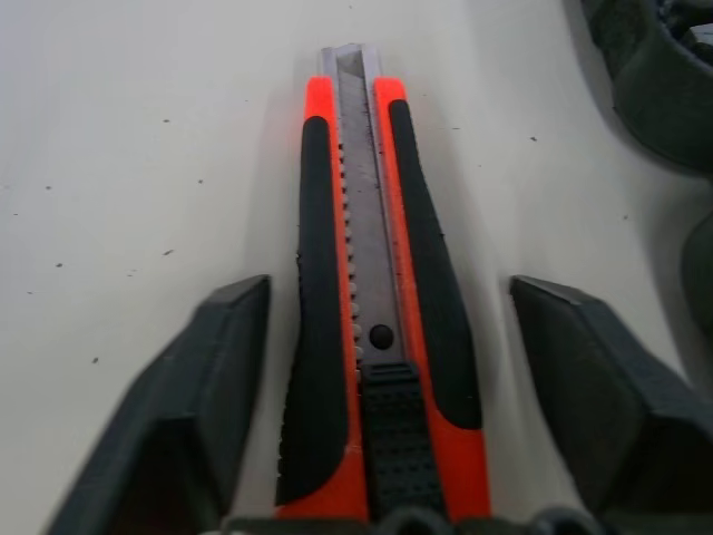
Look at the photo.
Question: Distance of the utility knife at (374, 280) from the lens? Round it. Tell me briefly.
Answer: Its depth is about 10 centimeters.

Question: Going by depth from the camera, is the spot at (457, 274) the nearer one relative to the spot at (226, 353)?
Answer: No.

Question: Identify whichever of the spot at (303, 504) and the spot at (640, 23) lies farther from the camera. Tell me briefly.
Answer: The spot at (640, 23) is the farther one.

Question: distance from camera to the spot at (401, 253)? Round it. Tell me briefly.
Answer: The depth is 10 centimeters.

Question: Estimate the distance that separates the spot at (79, 278) and the utility knife at (374, 280). Round it. Tell me briefly.
Answer: Just about 7 centimeters.

Question: Distance of the spot at (416, 171) from the lens? Round it. Tell me briefly.
Answer: Roughly 11 centimeters.

